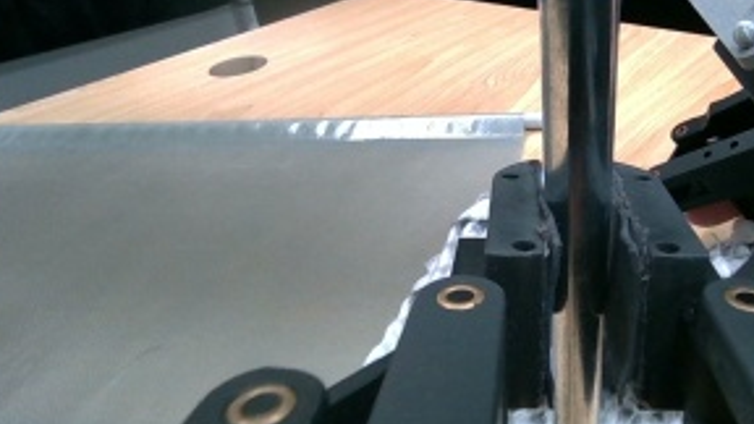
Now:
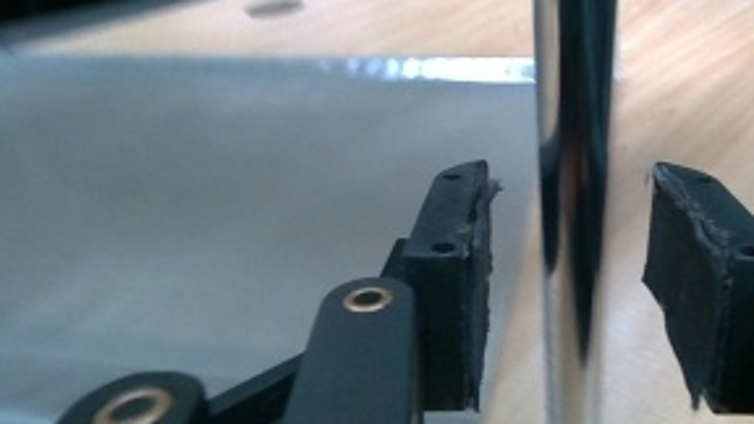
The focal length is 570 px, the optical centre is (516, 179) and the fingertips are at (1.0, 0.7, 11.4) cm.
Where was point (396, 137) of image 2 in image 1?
[372, 199]
